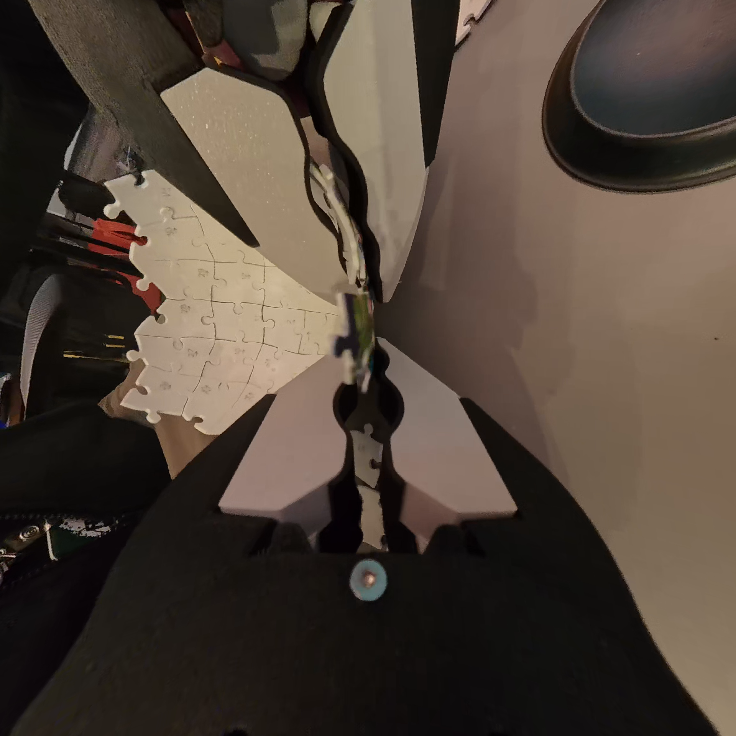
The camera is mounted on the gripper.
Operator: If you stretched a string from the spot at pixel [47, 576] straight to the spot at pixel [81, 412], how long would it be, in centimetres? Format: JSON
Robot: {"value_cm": 17.2}
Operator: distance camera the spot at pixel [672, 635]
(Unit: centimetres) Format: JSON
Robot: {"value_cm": 9.6}
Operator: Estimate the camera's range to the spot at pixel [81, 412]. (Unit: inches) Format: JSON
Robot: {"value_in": 12.5}
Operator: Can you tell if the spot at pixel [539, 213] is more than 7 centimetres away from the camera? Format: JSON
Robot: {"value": true}
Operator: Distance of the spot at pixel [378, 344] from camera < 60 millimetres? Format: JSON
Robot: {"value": false}
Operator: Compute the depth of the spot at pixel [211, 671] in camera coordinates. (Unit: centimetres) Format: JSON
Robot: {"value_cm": 4.0}
